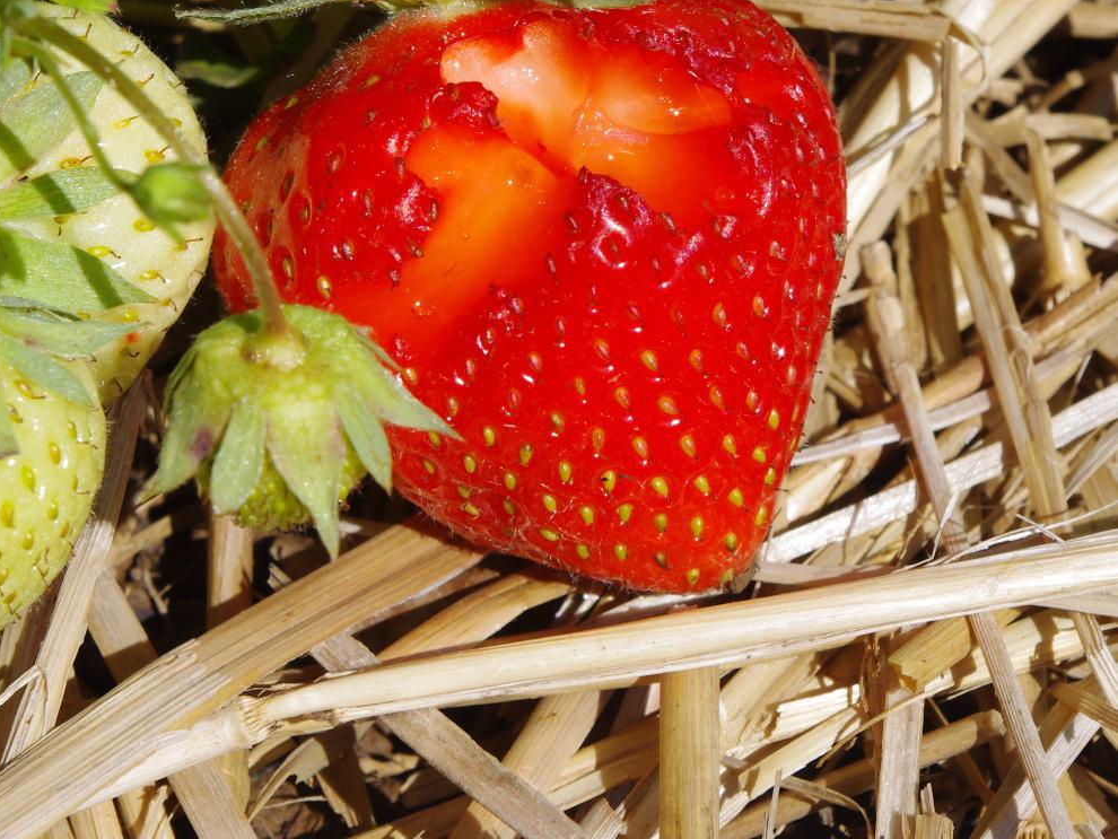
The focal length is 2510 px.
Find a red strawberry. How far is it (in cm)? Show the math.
Pixel: (573, 261)
Opposite edges: (383, 26), (766, 524)
Size in pixels = √((766 - 383)² + (524 - 26)²) = 628 px
Real size ≈ 4.0 cm
Distance from the camera = focal length · real size / size in pixels = 2510 · 4.0 / 628 = 16.0 cm
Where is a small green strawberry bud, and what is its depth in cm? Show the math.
Pixel: (284, 419)
Opposite edges: (163, 442), (434, 413)
Size in pixels = √((434 - 163)² + (442 - 413)²) = 273 px
Real size ≈ 1.6 cm
Distance from the camera = focal length · real size / size in pixels = 2510 · 1.6 / 273 = 14.7 cm
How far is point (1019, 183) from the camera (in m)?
0.20
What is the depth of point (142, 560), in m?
0.18
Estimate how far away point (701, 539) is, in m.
0.16
